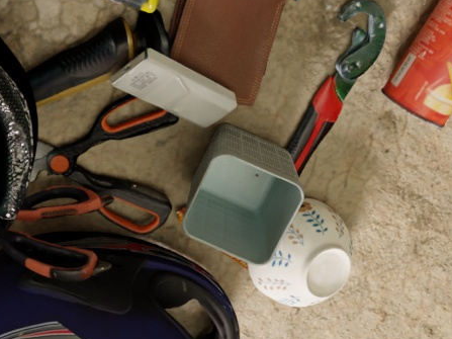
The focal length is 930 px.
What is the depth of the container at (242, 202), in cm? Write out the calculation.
Edge pixels: (267, 140), (219, 250)
Actual size ≈ 11.6 cm
Size in the image = sqrt((267 - 219)^2 + (250 - 140)^2) = 120 px
Depth = focal length * actual size / size in the image = 930 * 11.6 / 120 = 89.9 cm
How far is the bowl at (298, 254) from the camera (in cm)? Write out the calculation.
Edge pixels: (339, 215), (267, 297)
Actual size ≈ 11.1 cm
Size in the image = sqrt((339 - 267)^2 + (297 - 215)^2) = 109 px
Depth = focal length * actual size / size in the image = 930 * 11.1 / 109 = 94.7 cm
